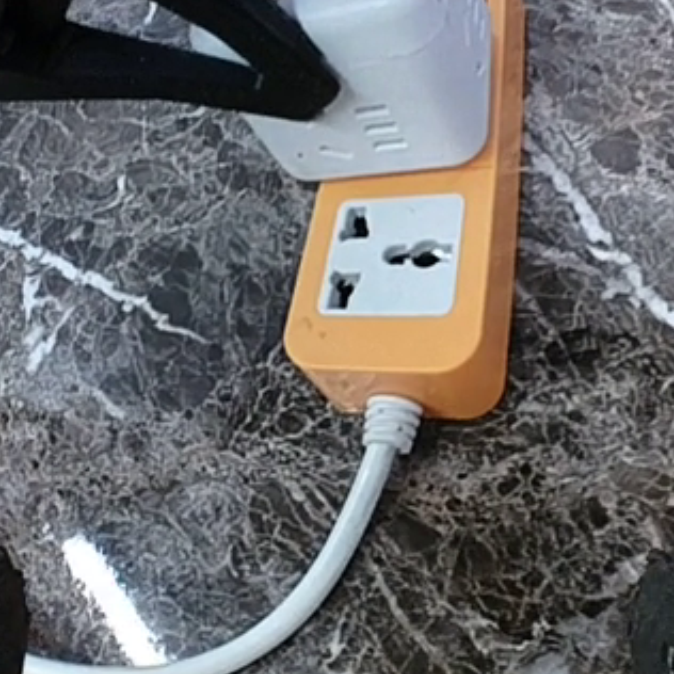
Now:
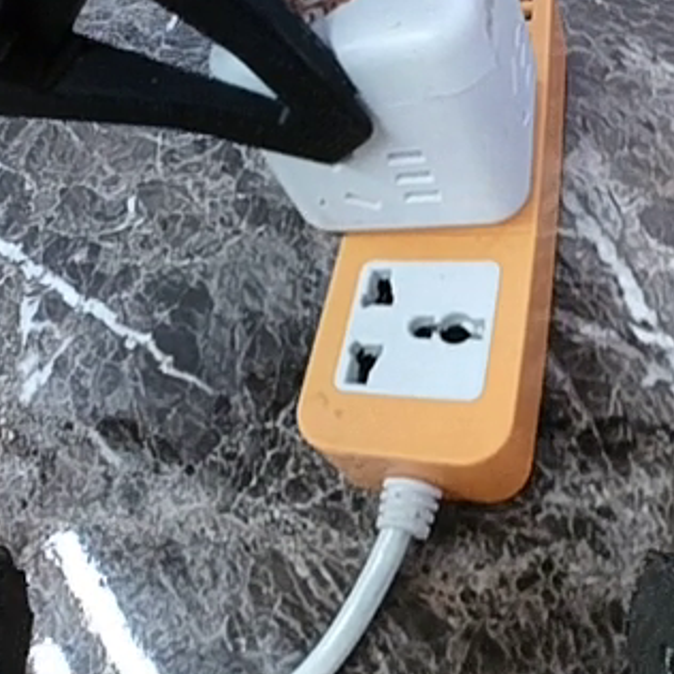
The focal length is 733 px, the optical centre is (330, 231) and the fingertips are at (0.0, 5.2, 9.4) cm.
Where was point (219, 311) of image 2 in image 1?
[207, 269]
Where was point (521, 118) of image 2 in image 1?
[476, 69]
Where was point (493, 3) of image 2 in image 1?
out of view
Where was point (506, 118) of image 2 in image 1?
[461, 70]
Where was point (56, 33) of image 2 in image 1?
[52, 23]
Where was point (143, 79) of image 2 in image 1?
[132, 59]
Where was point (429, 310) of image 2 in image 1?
[402, 239]
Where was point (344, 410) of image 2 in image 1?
[327, 332]
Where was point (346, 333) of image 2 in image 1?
[326, 266]
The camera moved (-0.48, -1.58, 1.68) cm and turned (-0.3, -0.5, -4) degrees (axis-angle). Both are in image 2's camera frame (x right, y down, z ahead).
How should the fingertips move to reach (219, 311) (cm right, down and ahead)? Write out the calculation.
In image 1: (207, 269)
Lens distortion: small
With the camera's turn undone = (207, 269) rotated by (0.3, 0.5, 4) degrees = (211, 257)
Shift in y = 257 - 311 = -54 px
Pixels from centre = 257 - 231 = 26 px
Depth = (focal length * move down - pixels from centre * move ahead) / shift = (733 * (-1.58) - 26 * 1.68) / (-54) = (-1158.14 - 43.68) / (-54) = -1201.82 / (-54) = 22.3 cm
Right of the camera = (x - centre x) * depth / focal length = (219 - 330) * 22.3 / 733 = -3.4 cm
Down from the camera = (y - centre y) * depth / focal length = (311 - 231) * 22.3 / 733 = 2.4 cm
From the fingertips = (right, down, depth) - fingertips = (-3.4, 2.4, 22.3) - (0.0, 5.2, 9.4) = (-3.4, -2.8, 12.9) cm
Between the fingers? no
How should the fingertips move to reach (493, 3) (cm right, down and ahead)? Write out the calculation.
In image 1: out of view, so can't triangulate
Depth by eye ~ 13.4 cm
Right of the camera ~ 3.1 cm
Down from the camera ~ -4.4 cm
From the fingertips = (right, down, depth) - fingertips = (3.1, -4.4, 13.4) - (0.0, 5.2, 9.4) = (3.1, -9.6, 4.0) cm
Between the fingers? no
